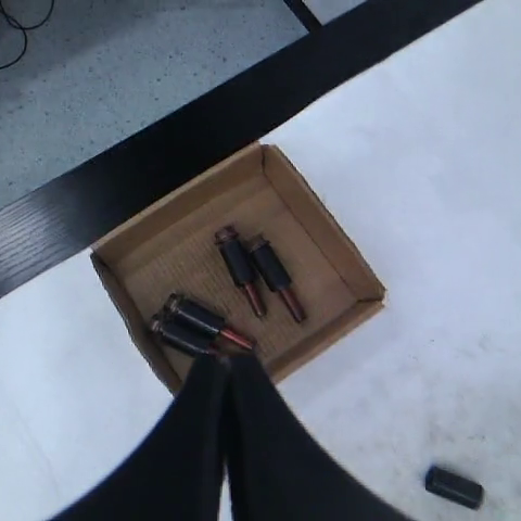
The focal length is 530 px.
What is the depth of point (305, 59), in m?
0.47
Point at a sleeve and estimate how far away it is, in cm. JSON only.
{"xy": [454, 486], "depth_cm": 36.6}
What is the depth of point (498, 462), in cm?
38.2
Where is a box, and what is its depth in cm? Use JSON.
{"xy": [326, 242], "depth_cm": 40.8}
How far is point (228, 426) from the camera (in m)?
0.09
